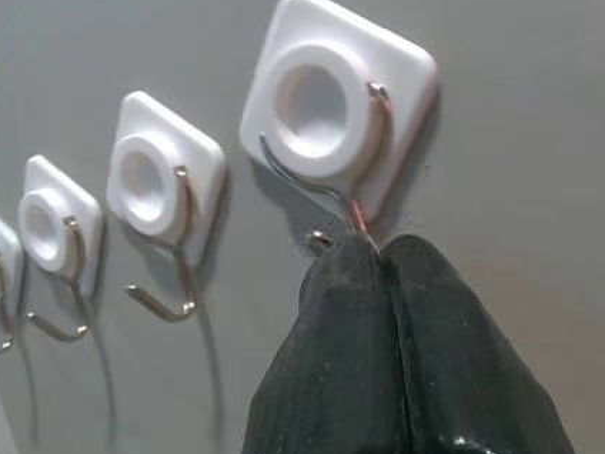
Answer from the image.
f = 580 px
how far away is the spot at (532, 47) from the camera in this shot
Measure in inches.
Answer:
about 3.8 in
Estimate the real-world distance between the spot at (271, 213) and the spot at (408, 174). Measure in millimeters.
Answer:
about 39 mm
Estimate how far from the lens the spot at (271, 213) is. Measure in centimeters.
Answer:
about 14.1 cm
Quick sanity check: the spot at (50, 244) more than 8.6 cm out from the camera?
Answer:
yes
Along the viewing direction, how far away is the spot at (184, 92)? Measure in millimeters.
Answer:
about 149 mm
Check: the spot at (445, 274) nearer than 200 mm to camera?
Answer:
yes
